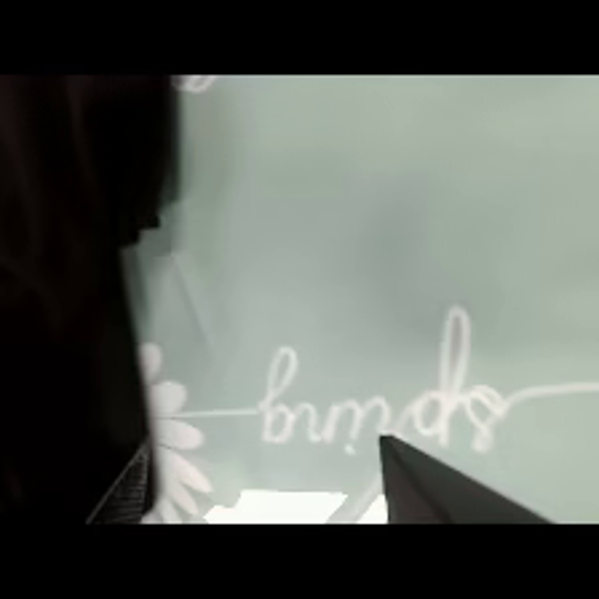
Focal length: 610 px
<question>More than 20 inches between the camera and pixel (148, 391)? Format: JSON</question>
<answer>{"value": false}</answer>
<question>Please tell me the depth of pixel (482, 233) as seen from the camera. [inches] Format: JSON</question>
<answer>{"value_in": 6.9}</answer>
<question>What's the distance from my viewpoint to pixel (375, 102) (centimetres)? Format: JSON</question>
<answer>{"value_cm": 17.8}</answer>
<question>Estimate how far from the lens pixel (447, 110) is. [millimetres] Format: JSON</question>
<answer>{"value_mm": 168}</answer>
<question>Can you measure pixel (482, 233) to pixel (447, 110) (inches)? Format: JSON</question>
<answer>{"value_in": 1.4}</answer>
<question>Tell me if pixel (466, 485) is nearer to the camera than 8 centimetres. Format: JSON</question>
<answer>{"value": false}</answer>
